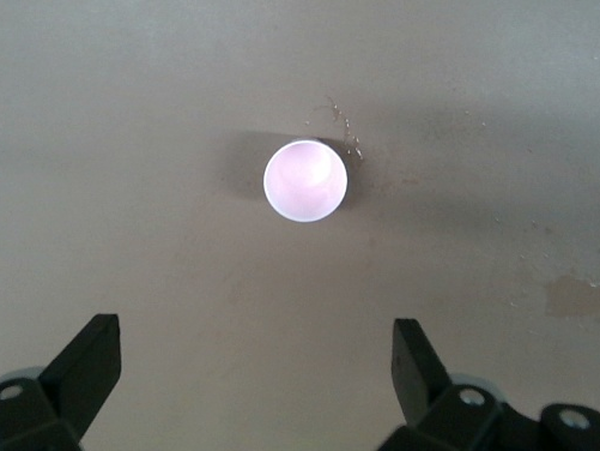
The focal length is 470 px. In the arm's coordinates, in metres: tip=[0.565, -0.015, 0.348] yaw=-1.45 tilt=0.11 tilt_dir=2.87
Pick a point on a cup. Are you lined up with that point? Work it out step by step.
Cup: at (307, 181)
Going straight down, the gripper lands at: (290, 166)
Offset right in the picture ≈ 0.018 m
Offset up in the picture ≈ -0.017 m
Picture right, in the arm's axes = (cos(yaw), sin(yaw)) = (cos(-1.45), sin(-1.45)) = (0.121, -0.993)
Picture up, in the arm's axes = (-sin(yaw), cos(yaw)) = (0.993, 0.121)
Move = offset right * picture right + offset up * picture up = 0.018 * (0.121, -0.993) + (-0.017) * (0.993, 0.121) = (-0.015, -0.020) m
Goal = tip + move = (0.565, -0.015) + (-0.015, -0.020) = (0.550, -0.035) m
Length of the move = sqrt((-0.015)^2 + (-0.020)^2) = 0.025 m
Lined up (within 0.02 m)? 0.025 >= 0.02, so no
